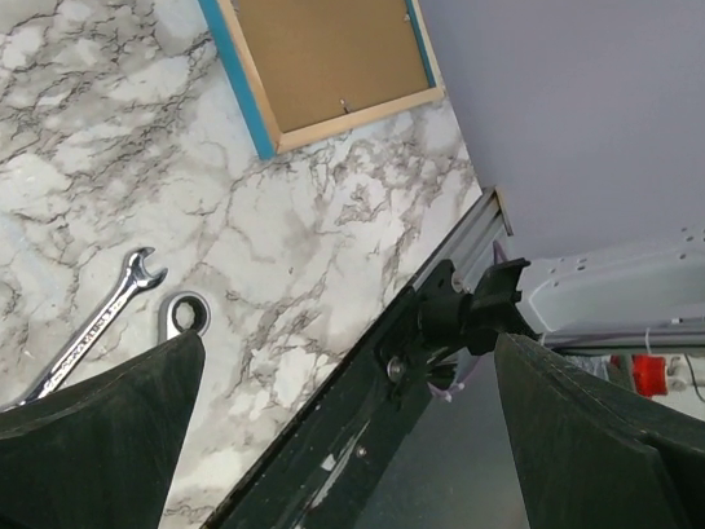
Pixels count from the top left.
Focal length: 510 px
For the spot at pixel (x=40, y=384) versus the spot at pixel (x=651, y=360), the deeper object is the spot at pixel (x=651, y=360).
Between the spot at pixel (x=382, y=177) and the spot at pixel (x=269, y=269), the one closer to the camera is the spot at pixel (x=269, y=269).
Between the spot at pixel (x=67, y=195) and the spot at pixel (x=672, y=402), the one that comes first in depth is the spot at pixel (x=67, y=195).
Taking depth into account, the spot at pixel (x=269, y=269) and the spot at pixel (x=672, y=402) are 55 inches apart.
